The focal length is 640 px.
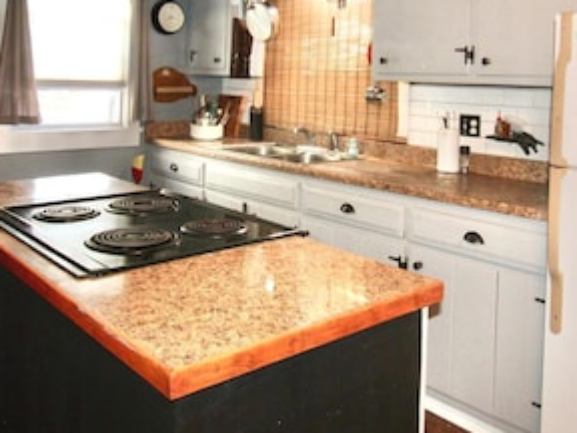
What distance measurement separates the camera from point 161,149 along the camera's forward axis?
424 centimetres

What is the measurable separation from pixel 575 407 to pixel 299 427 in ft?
4.06

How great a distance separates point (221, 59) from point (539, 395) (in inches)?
111

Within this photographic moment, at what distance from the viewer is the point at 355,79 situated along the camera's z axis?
12.1ft

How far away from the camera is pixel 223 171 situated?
12.1ft

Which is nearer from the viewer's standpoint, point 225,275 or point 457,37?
point 225,275

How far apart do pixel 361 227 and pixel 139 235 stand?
1.47m

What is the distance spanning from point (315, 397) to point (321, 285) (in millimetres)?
227

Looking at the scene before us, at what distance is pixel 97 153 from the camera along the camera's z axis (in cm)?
412

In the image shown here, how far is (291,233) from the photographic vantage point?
1.74 metres

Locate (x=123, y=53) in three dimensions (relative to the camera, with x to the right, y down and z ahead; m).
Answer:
(-1.10, -1.09, 4.15)

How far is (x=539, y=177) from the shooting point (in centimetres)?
286

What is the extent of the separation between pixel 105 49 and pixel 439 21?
2.27 meters

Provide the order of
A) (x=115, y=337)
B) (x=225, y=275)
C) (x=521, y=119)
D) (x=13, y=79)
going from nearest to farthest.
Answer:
1. (x=115, y=337)
2. (x=225, y=275)
3. (x=521, y=119)
4. (x=13, y=79)

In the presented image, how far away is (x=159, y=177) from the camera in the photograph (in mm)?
4307

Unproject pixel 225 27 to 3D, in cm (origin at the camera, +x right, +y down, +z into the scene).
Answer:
(-42, -126, 411)

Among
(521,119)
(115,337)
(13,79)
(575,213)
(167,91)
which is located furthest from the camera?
(167,91)

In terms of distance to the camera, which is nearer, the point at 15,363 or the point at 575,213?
the point at 15,363

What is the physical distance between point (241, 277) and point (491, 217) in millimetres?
1348

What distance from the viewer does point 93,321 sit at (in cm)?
113

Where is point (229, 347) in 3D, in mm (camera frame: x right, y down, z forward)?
(-92, 201, 1030)

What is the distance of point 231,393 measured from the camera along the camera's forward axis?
1.08 meters

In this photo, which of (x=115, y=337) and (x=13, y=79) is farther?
(x=13, y=79)
